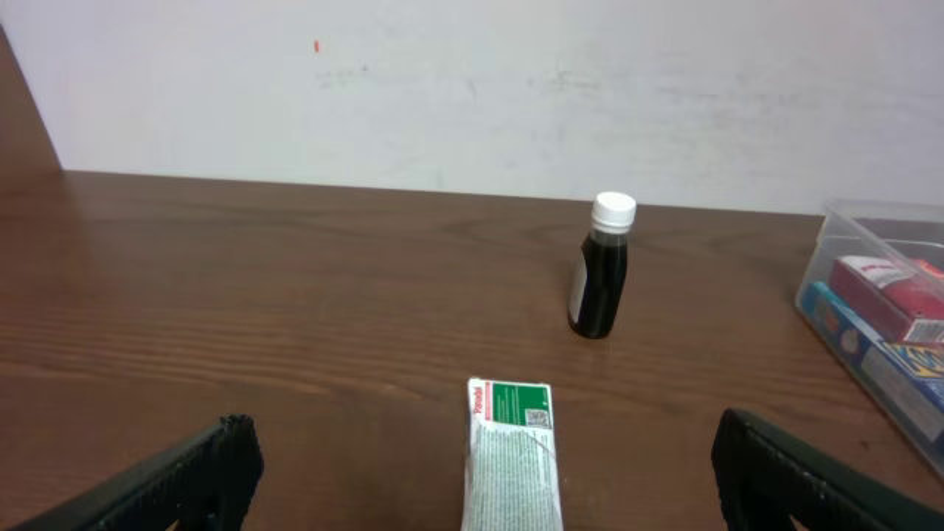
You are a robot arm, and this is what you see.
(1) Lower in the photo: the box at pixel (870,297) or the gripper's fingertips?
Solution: the gripper's fingertips
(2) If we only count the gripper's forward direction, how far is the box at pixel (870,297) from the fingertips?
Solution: 24.5 centimetres
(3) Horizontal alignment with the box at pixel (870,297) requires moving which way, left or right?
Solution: right
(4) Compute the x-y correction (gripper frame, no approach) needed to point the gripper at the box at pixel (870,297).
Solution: right by 30.3 centimetres and down by 10.8 centimetres
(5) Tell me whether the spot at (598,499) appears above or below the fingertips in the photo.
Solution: below
